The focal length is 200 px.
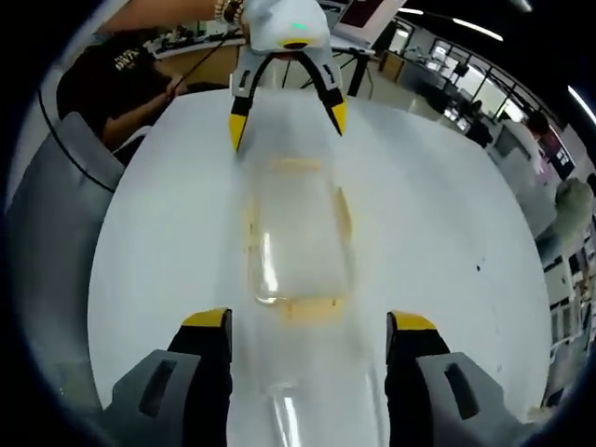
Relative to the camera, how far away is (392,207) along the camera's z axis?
26.1 cm

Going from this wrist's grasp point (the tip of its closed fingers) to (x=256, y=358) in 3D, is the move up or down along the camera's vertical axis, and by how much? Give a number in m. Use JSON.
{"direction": "down", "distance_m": 0.064}

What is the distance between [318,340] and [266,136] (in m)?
0.29

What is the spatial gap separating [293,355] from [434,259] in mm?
217

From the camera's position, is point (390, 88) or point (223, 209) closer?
point (223, 209)

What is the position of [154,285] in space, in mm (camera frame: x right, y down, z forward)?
(-159, 62, 156)

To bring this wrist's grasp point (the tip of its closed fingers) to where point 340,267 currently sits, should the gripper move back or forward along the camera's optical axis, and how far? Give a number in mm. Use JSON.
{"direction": "forward", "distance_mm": 75}

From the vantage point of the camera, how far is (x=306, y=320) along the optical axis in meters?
0.17

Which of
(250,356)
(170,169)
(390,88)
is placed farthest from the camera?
(390,88)

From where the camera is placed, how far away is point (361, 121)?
0.38m

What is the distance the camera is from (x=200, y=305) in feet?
0.52

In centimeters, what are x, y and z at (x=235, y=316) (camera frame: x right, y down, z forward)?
(-6.5, 8.3, 16.2)

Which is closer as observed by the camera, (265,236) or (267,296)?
(267,296)

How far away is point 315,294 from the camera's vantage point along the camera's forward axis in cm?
18.4

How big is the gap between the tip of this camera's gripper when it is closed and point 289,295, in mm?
59

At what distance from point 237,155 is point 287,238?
151 mm

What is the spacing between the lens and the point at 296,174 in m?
0.26

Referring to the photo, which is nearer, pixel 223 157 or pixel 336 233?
pixel 336 233

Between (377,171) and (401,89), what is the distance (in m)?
4.48

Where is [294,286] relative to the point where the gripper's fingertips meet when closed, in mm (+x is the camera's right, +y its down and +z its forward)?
(-21, 2, 57)

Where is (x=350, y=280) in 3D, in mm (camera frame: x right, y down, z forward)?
(47, 57, 197)

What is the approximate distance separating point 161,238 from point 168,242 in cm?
1.2

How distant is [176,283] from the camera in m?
0.16

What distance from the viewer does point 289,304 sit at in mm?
176

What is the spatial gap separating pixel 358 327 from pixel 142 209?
294 mm

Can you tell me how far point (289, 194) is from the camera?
0.24 m

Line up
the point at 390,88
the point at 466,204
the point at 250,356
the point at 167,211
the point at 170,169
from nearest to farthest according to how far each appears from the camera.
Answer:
the point at 250,356, the point at 167,211, the point at 170,169, the point at 466,204, the point at 390,88
